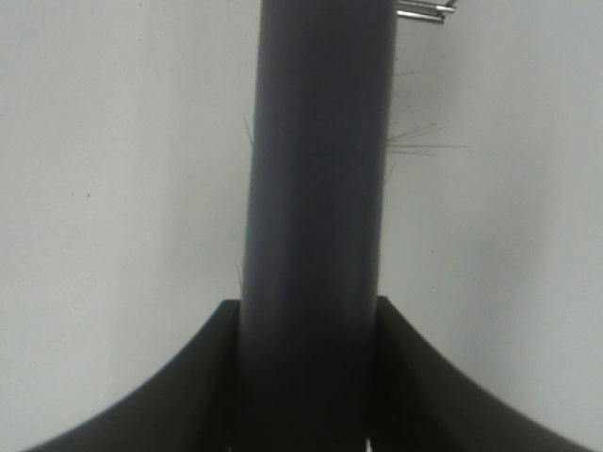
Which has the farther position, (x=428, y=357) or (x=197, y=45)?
(x=197, y=45)

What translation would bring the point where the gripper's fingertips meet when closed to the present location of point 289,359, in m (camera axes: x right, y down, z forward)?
(-0.003, -0.002, -0.027)

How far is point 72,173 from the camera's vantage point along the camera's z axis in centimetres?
19.9

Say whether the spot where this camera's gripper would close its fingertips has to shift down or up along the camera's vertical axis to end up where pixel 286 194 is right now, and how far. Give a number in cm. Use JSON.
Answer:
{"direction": "up", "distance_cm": 3.4}

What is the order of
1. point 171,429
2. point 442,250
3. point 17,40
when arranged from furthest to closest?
point 442,250 → point 17,40 → point 171,429

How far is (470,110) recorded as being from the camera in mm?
221

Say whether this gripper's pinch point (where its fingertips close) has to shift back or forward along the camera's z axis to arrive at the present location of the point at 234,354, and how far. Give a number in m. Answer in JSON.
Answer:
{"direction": "back", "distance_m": 0.019}

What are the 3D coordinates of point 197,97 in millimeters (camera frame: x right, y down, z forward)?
(-45, -48, 203)

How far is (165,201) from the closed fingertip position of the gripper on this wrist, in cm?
10.9

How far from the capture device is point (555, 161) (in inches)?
9.02

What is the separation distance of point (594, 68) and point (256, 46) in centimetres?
16.0

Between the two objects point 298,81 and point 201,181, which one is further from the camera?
point 201,181

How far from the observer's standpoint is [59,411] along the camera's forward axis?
0.680ft

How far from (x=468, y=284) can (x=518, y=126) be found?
79 mm

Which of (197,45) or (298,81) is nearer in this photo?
(298,81)

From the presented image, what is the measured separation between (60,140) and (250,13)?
3.76 inches

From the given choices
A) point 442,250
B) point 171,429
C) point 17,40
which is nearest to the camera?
point 171,429

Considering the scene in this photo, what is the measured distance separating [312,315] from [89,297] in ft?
0.479

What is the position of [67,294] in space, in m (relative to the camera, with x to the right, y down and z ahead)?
(-0.100, 0.036, 0.203)

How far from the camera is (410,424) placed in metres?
0.089

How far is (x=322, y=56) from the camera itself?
95mm

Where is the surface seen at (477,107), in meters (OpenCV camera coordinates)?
(0.082, -0.047, 0.221)

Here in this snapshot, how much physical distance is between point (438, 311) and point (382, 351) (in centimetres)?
13.5

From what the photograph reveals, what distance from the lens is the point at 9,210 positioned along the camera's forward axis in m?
0.197

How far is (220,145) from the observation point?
20.6cm

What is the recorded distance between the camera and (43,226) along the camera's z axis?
0.199m

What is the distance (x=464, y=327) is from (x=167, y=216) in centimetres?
15.0
